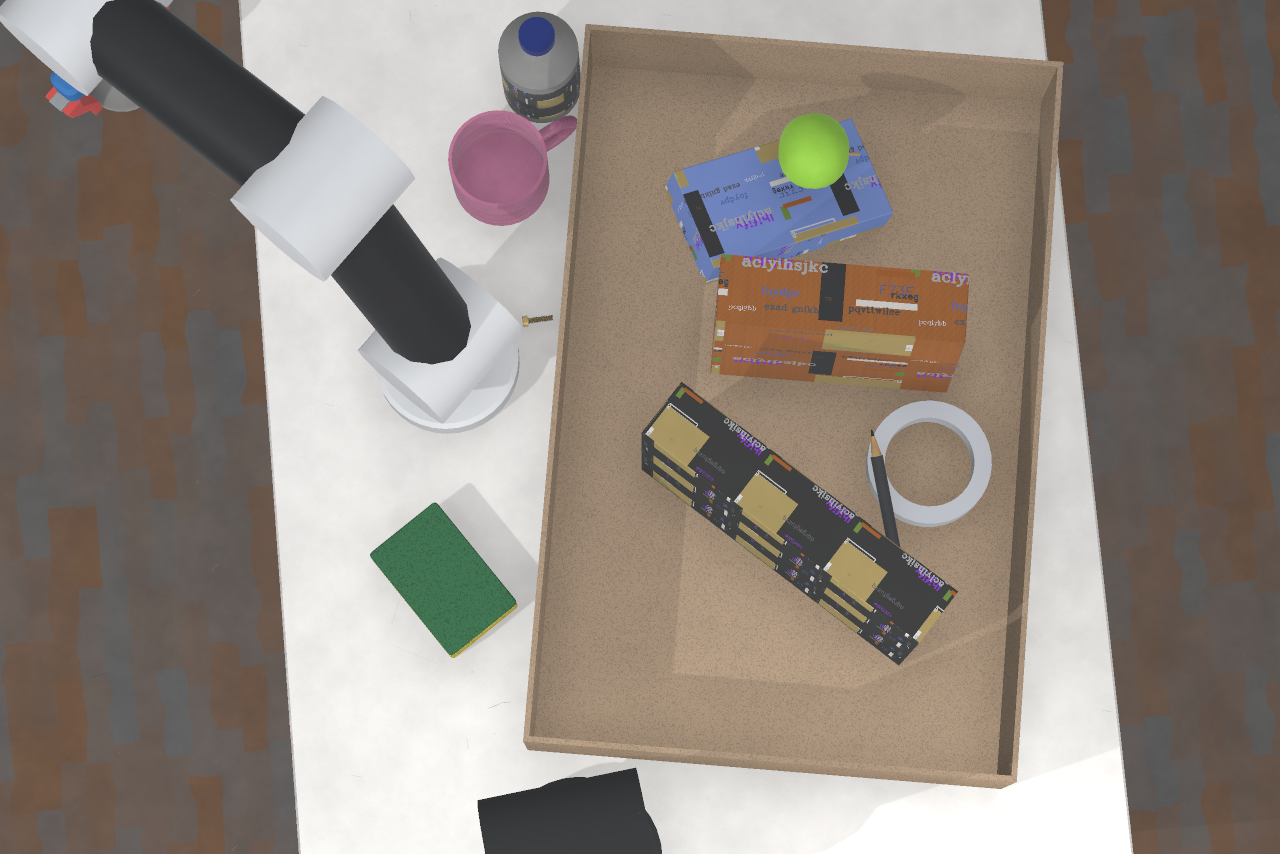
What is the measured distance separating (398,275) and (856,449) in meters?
0.49

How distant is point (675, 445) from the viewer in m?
2.69

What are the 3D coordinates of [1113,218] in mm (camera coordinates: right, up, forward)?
(503, 221, 3604)

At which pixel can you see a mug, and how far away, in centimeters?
(503, 165), 293.5 centimeters

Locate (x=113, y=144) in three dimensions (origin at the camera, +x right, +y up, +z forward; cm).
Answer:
(-56.1, 30.1, 361.6)

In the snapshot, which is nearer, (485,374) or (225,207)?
(485,374)

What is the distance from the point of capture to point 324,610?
9.448 feet

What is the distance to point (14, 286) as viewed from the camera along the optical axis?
359.2 cm

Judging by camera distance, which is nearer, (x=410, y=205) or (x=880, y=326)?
(x=880, y=326)

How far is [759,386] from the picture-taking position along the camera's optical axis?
2906 mm

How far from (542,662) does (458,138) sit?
1.474 feet

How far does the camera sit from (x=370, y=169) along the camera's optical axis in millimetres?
2481

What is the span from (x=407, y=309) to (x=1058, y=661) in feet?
2.12

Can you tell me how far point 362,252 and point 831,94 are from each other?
0.57 metres

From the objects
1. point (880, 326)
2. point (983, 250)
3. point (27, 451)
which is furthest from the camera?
point (27, 451)

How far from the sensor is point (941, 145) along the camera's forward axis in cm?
293.9

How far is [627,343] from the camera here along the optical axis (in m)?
2.91

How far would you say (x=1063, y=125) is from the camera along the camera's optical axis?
11.874 feet
